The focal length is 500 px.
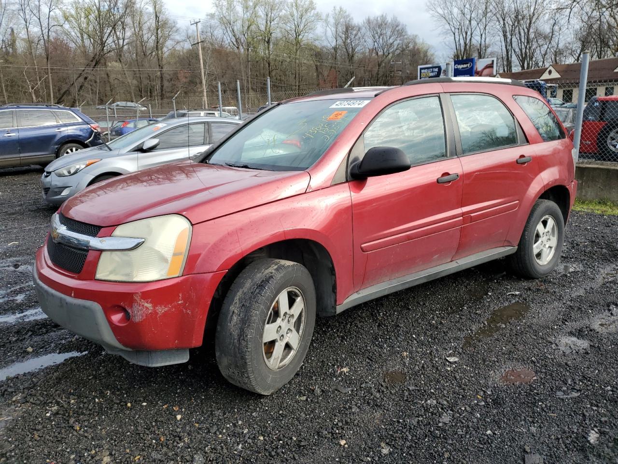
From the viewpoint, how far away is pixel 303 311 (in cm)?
298

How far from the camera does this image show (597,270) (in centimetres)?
493

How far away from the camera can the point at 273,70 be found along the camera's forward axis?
61531mm

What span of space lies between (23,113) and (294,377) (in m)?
12.5

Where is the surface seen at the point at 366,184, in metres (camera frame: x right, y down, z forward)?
(0.37, -0.30, 3.16)

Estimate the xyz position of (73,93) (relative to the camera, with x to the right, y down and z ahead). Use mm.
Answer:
(-18723, -10981, 39344)

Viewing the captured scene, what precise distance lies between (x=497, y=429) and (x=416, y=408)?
0.42m

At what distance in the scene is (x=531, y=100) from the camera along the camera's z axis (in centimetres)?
450

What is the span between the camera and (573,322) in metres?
3.79

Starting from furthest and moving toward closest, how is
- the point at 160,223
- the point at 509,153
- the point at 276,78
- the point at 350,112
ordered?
the point at 276,78
the point at 509,153
the point at 350,112
the point at 160,223

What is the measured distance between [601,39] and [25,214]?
5963 cm

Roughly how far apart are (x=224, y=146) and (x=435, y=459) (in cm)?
275

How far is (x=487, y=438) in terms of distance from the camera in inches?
97.7

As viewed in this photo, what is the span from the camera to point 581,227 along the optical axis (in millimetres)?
6613

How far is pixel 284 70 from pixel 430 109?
61.0 metres

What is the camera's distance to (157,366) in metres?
2.59

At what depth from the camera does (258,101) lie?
26453 millimetres

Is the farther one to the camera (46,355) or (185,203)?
(46,355)

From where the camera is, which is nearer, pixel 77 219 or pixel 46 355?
pixel 77 219

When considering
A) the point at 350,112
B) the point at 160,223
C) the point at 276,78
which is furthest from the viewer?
the point at 276,78

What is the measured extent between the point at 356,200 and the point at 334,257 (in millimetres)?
383

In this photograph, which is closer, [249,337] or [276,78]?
[249,337]

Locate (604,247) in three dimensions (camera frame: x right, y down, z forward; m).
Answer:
(3.42, 0.18, 5.73)
